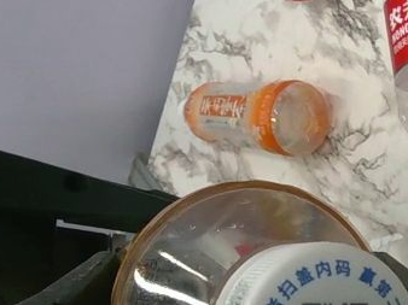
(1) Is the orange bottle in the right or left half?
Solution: Right.
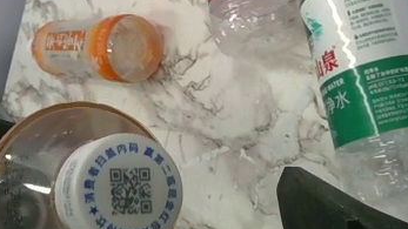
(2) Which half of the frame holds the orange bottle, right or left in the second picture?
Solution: Left.
